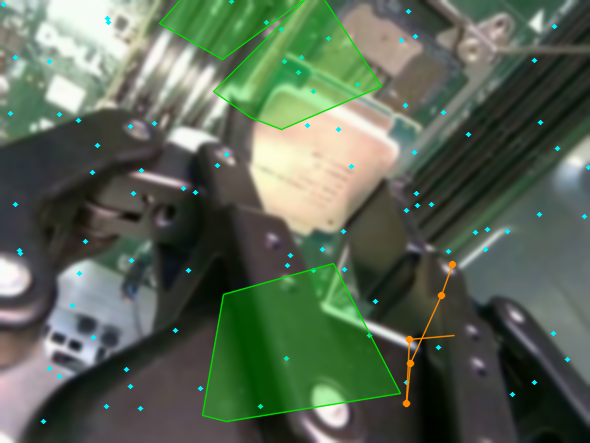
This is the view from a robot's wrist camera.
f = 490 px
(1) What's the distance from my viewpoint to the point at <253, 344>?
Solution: 2.7 in
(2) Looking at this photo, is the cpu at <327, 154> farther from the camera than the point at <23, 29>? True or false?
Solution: False
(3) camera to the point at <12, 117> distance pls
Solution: 7.6 in
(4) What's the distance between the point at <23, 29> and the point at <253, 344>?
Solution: 6.5 in
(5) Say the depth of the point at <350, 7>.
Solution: 6.7 in
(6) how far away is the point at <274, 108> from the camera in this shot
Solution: 5.3 in
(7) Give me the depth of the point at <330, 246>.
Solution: 9.3 in
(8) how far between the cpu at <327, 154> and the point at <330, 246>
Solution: 3.9 in
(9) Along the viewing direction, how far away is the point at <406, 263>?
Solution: 4.9 in
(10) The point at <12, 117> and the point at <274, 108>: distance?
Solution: 4.9 in
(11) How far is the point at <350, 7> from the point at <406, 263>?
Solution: 3.8 in
